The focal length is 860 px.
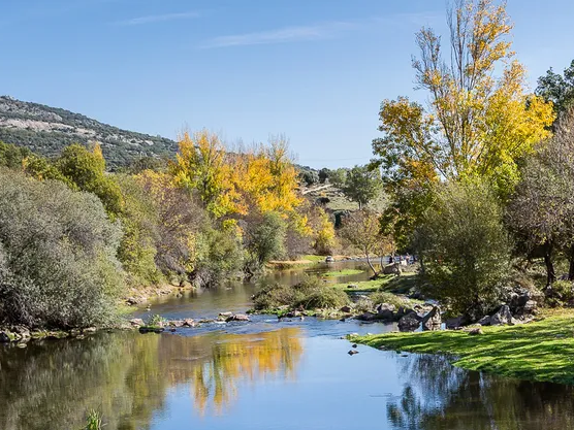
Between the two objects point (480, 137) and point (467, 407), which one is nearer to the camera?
point (467, 407)

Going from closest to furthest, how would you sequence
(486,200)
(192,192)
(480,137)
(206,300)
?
1. (486,200)
2. (480,137)
3. (206,300)
4. (192,192)

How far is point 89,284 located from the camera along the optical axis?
46717 mm

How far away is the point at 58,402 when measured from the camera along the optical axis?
89.9 ft

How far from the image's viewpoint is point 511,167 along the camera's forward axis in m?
43.3

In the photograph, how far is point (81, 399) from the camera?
27.8 metres

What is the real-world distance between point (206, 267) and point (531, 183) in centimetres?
3792

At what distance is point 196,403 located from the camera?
2625cm

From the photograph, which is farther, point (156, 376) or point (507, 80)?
point (507, 80)

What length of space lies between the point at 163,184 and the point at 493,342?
51.4 metres

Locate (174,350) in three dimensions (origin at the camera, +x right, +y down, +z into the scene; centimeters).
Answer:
(-492, 601, 3826)

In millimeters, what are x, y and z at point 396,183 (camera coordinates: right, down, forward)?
(6107, -1736, 47663)

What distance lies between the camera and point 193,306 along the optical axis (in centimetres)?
5794

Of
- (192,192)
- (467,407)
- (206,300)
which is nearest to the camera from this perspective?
(467,407)

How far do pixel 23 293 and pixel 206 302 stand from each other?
1737 centimetres

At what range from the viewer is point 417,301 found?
4895 cm

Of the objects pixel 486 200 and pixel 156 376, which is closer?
pixel 156 376

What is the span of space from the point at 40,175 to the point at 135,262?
8871 millimetres

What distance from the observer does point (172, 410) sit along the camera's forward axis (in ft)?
83.3

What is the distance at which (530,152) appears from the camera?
45.1 m

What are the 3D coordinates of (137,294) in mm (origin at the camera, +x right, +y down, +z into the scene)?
(-10824, 5881, 63767)

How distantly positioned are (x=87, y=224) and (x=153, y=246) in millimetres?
18670

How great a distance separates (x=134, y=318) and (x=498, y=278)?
23.1 metres
